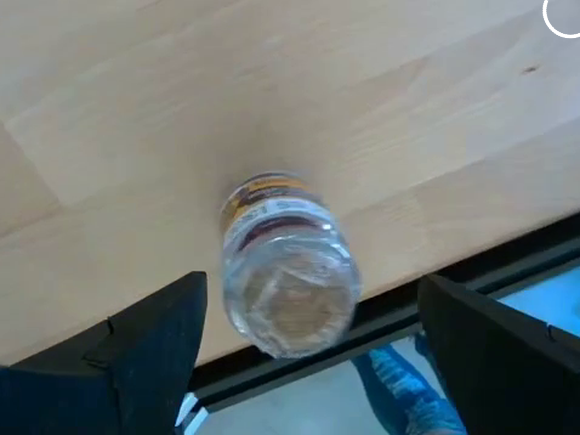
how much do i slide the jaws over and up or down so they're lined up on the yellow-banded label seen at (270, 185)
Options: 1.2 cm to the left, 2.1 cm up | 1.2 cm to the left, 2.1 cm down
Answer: 1.2 cm to the left, 2.1 cm up
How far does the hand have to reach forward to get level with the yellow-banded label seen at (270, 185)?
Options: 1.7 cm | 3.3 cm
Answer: 3.3 cm
